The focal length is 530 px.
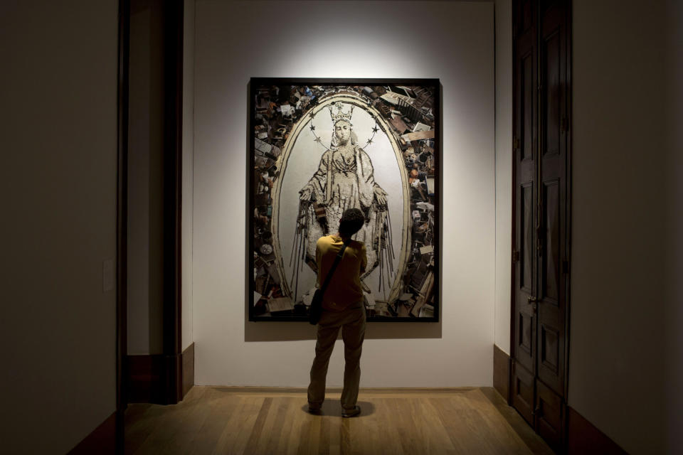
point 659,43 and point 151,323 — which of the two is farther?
point 151,323

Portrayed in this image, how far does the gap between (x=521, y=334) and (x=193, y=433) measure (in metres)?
2.29

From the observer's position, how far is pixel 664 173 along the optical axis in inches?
83.5

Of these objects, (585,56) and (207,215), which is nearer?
(585,56)

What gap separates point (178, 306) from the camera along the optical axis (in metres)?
3.91

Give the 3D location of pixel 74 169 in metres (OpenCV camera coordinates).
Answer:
(-1.15, -0.25, 2.26)

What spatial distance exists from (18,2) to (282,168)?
2457 millimetres

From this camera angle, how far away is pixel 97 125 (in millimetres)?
2475

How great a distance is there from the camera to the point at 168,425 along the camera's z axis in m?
3.43

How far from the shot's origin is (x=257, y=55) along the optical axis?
425 cm

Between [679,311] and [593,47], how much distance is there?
55.1 inches

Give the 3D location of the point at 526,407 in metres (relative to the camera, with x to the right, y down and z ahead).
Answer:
(1.24, 1.21, 3.54)

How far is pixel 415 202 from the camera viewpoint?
13.8 ft

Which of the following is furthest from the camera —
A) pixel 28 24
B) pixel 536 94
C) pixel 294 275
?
pixel 294 275

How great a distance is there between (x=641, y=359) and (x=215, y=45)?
367 centimetres

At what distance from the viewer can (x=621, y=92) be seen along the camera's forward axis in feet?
7.89

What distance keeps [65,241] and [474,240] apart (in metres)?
3.05

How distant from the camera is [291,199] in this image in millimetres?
4203

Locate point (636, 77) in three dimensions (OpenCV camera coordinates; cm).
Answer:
(129, -66, 230)

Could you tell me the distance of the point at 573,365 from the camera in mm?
2850

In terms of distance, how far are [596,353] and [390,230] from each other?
1.92 m

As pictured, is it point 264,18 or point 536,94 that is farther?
point 264,18

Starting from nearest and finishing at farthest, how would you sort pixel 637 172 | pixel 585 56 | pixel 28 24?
pixel 28 24 < pixel 637 172 < pixel 585 56
